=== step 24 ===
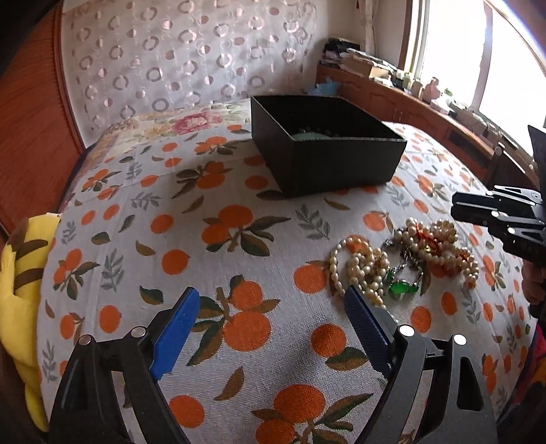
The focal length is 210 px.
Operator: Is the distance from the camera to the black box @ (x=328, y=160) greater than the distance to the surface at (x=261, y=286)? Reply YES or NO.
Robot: YES
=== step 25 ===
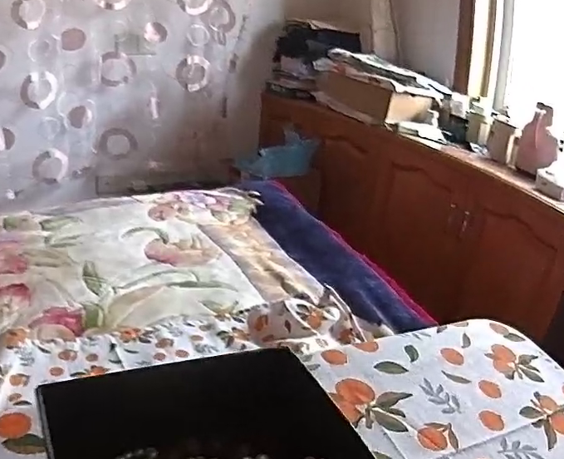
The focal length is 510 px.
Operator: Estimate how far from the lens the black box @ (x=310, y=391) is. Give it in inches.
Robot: About 9.3 in from the camera.
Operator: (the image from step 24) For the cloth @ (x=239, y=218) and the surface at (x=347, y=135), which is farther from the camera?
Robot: Probably the surface at (x=347, y=135).
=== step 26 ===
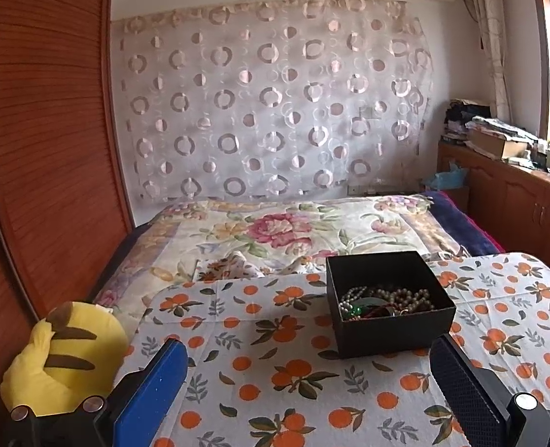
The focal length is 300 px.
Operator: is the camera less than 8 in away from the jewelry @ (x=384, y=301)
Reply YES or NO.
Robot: NO
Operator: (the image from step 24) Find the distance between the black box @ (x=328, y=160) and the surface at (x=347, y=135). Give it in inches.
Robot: Looks like 4.8 in.
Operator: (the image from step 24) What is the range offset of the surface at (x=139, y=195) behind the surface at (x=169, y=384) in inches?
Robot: By about 3.7 in.
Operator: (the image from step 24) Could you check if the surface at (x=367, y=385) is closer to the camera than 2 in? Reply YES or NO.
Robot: NO
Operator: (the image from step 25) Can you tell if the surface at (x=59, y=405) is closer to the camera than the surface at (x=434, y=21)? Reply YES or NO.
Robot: YES
